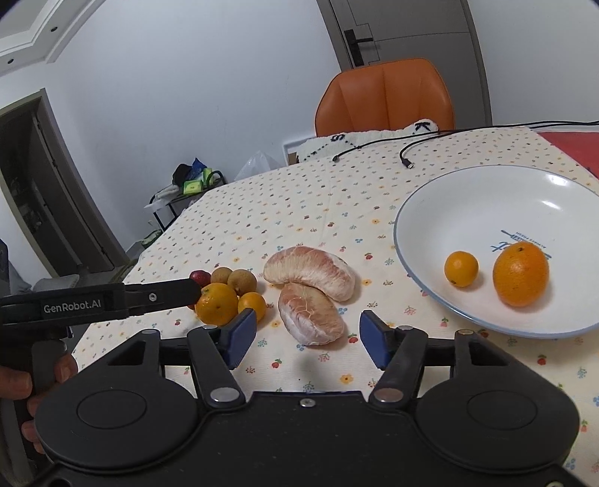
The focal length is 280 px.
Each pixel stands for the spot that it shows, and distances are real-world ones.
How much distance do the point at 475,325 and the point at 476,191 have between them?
140 mm

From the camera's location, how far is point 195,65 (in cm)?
143.0

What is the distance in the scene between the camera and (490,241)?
19.8 centimetres

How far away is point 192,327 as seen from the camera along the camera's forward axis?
0.238 metres

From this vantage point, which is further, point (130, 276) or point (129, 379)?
point (130, 276)

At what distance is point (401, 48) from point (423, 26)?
0.211 meters

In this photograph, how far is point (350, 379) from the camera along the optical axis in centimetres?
15.5

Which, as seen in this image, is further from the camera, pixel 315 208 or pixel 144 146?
pixel 144 146

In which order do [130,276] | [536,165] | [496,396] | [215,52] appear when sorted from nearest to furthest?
[496,396] < [536,165] < [130,276] < [215,52]

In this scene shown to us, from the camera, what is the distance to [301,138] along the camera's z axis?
5.445 ft

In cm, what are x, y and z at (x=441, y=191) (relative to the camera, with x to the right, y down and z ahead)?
(12.3, -5.2, 23.4)

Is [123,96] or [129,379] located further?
[123,96]

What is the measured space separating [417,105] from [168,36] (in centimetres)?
171.2

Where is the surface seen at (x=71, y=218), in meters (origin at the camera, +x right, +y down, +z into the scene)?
(-2.408, -0.306, 2.087)

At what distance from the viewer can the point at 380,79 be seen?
771 mm

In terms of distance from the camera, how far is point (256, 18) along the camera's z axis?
1.222 m

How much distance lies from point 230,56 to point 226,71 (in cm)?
10.5

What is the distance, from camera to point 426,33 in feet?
3.679

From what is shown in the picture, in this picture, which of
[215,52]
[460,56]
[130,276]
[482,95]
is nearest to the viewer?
[130,276]

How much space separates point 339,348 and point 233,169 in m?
1.874

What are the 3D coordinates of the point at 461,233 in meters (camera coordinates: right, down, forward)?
(0.132, -0.012, 0.216)

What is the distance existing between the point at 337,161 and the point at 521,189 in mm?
329

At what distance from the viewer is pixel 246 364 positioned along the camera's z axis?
7.40 inches
